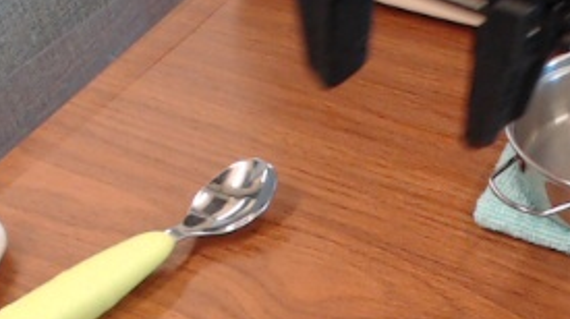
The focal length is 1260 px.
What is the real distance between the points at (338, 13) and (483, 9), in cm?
5.0
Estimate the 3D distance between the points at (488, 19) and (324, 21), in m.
0.058
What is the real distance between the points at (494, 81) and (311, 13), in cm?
6.3
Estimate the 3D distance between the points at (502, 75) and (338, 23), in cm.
6.0
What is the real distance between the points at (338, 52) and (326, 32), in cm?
1.2
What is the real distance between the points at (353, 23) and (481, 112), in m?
0.056
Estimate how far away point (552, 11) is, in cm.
35.4
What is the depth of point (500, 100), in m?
0.368
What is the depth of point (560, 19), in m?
0.353
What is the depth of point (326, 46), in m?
0.389
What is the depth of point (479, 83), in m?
0.368
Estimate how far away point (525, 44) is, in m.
0.353
